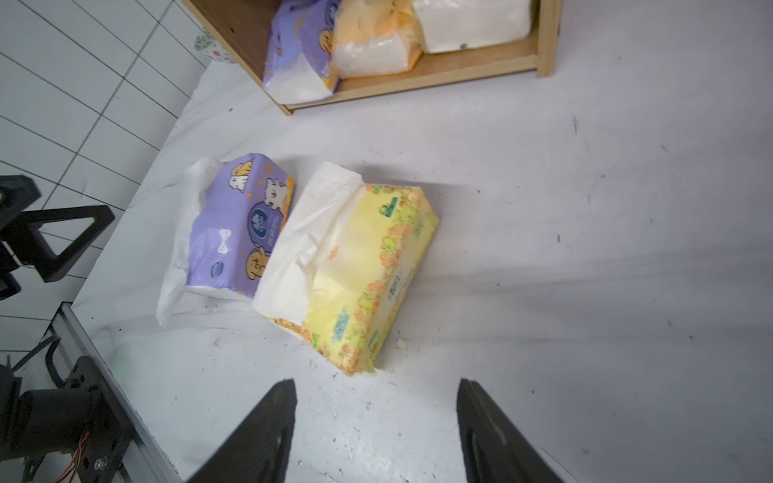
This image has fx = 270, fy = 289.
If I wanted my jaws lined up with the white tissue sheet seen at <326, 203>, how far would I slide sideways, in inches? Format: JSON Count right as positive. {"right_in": -1.6}
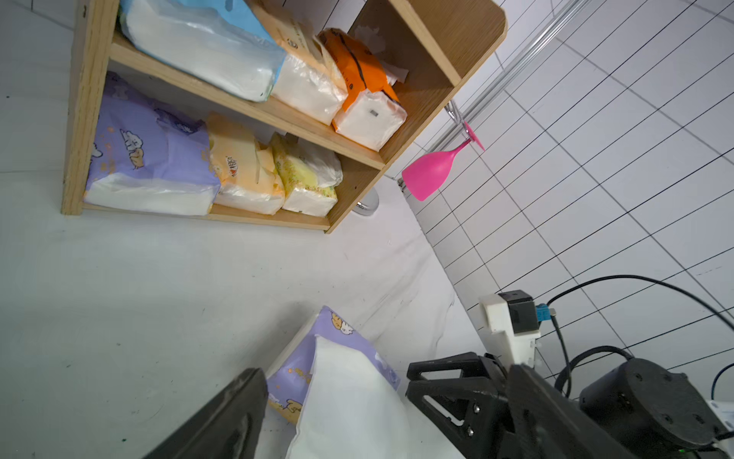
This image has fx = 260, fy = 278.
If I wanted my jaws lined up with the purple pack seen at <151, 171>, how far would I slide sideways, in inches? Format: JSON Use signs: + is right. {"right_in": -8.6}
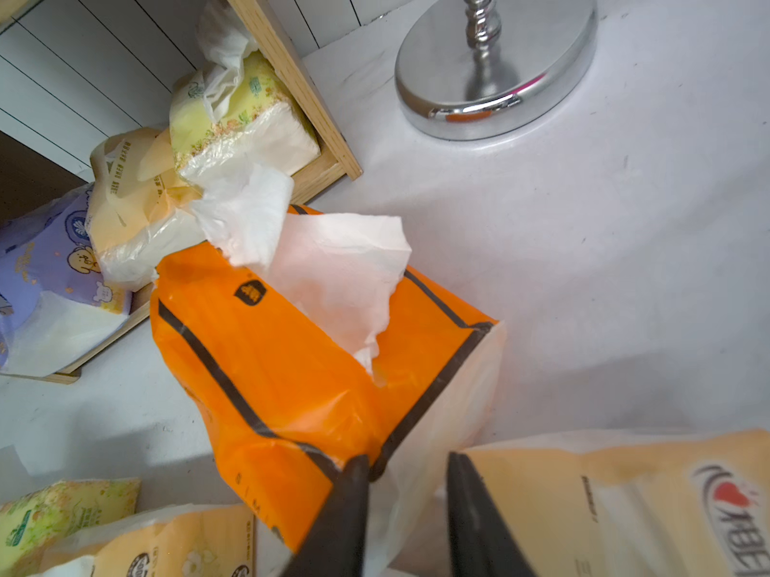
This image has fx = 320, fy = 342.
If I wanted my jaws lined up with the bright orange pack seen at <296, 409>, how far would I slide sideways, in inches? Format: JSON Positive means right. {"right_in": -1.3}
